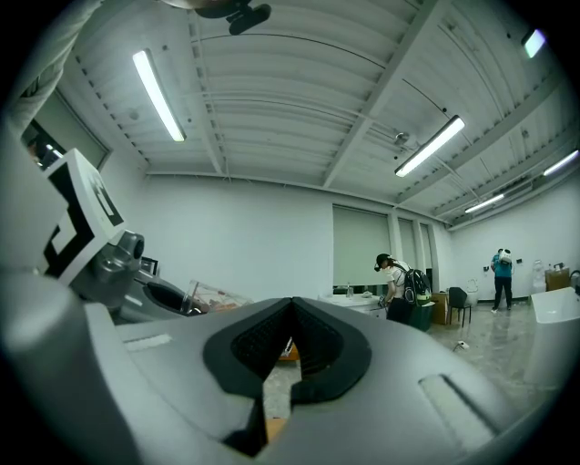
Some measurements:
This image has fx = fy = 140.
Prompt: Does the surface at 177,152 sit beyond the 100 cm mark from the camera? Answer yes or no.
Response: Yes

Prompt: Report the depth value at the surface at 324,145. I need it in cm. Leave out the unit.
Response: 169.8

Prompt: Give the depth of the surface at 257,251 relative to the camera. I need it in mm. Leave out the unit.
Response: 2094

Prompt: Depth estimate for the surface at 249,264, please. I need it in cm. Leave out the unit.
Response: 201.8

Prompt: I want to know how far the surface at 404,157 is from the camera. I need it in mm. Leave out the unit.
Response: 1556

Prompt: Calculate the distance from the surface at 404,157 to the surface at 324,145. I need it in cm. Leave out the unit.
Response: 127.1

